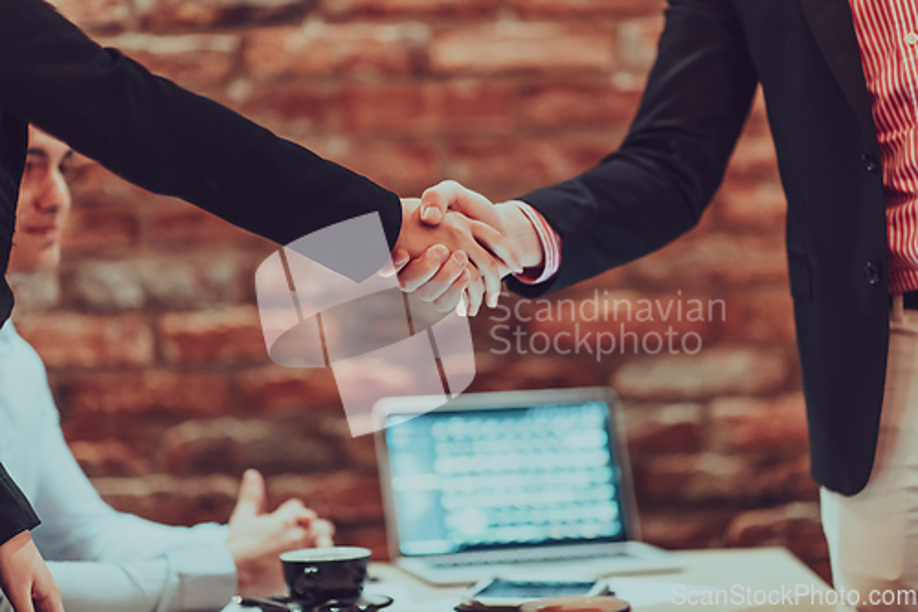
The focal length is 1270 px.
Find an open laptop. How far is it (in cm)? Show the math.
Position in the image: (511, 487)
Edge pixels: (382, 469), (676, 561)
Size in pixels = √((676 - 382)² + (561 - 469)²) = 308 px
True size ≈ 38.0 cm
Depth = focal length × true size / size in pixels = 1270 × 38.0 / 308 = 156.7 cm
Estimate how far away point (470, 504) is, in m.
1.562
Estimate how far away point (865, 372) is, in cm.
121.5
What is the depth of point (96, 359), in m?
1.682
